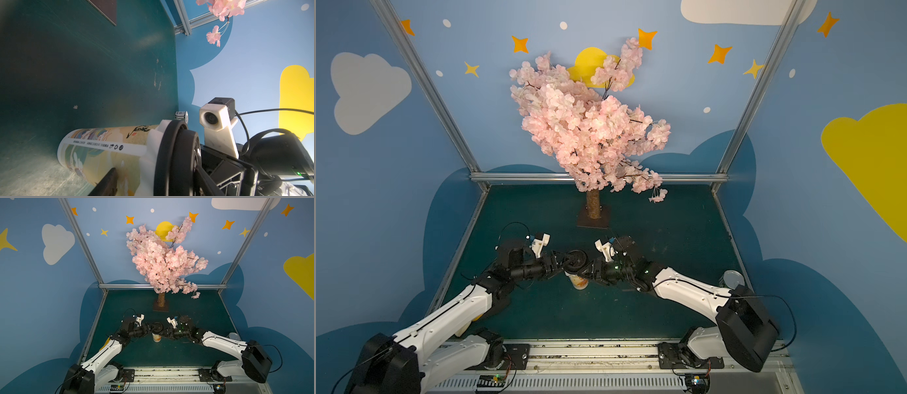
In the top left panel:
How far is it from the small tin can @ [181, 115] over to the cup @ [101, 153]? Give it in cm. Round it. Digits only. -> 50
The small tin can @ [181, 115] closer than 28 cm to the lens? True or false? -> false
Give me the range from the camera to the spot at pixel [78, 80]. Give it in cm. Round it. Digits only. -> 18
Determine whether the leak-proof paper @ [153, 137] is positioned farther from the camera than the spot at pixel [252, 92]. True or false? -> false
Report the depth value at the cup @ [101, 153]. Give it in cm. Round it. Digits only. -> 10
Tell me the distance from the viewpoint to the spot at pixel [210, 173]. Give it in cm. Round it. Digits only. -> 15
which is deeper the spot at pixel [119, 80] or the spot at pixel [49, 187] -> spot at pixel [119, 80]
